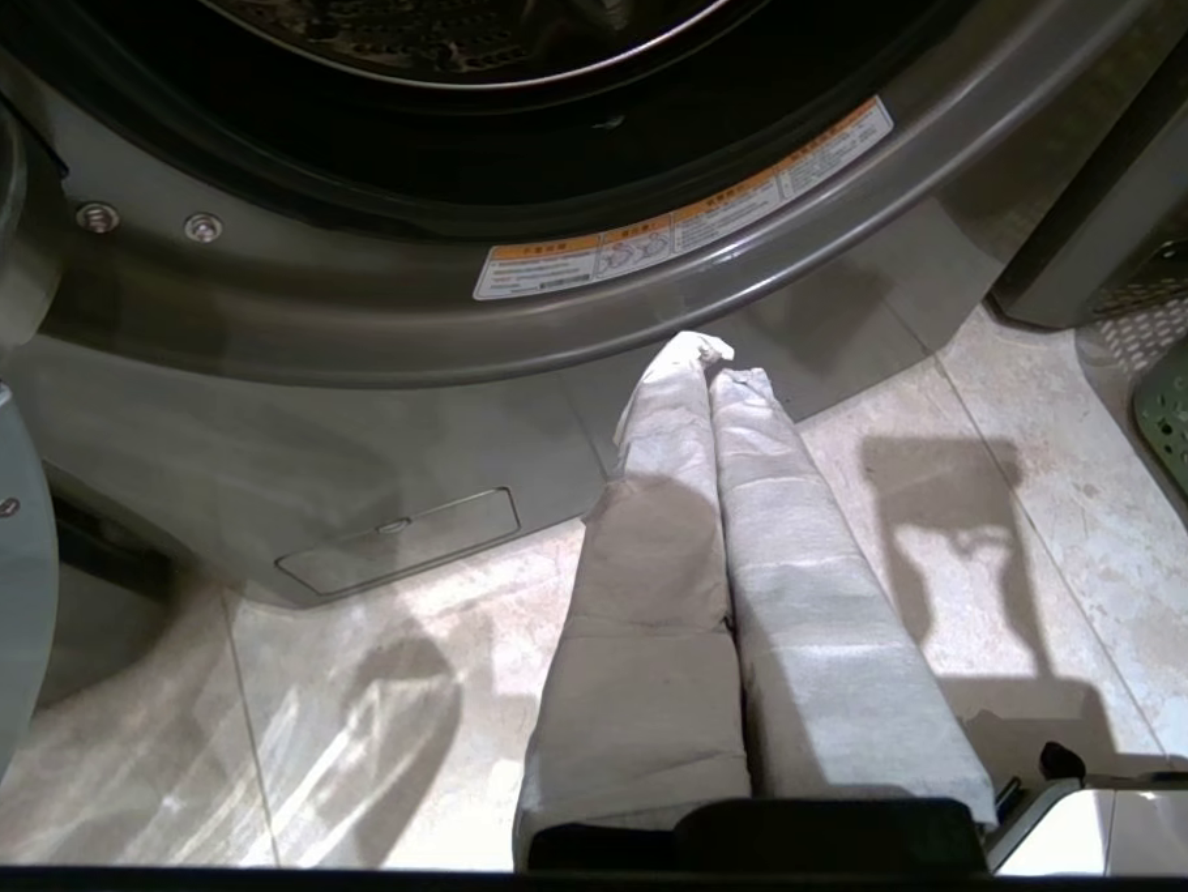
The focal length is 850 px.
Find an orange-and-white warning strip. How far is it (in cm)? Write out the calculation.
Pixel: (680, 231)
Edges: (475, 296), (891, 131)
Size in pixels = √((891 − 475)² + (296 − 131)²) = 448 px
True size ≈ 24.6 cm
Distance = focal length × true size ÷ size in pixels = 850 × 24.6 ÷ 448 = 46.7 cm
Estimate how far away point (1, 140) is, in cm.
24.6
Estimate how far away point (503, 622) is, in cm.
69.3
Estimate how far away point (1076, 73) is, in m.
0.443
